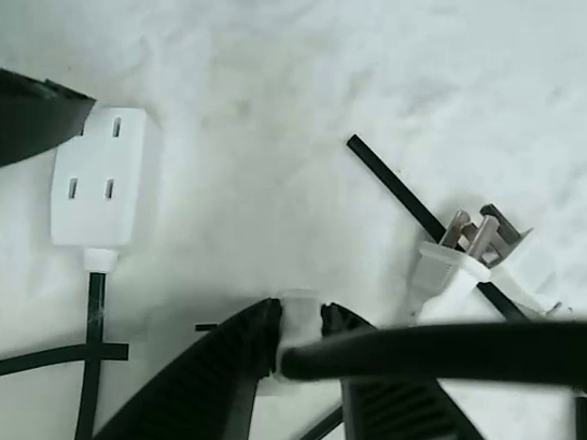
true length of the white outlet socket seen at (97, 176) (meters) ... 0.048
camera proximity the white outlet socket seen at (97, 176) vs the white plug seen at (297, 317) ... white plug
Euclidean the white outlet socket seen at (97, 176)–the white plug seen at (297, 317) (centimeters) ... 8.6
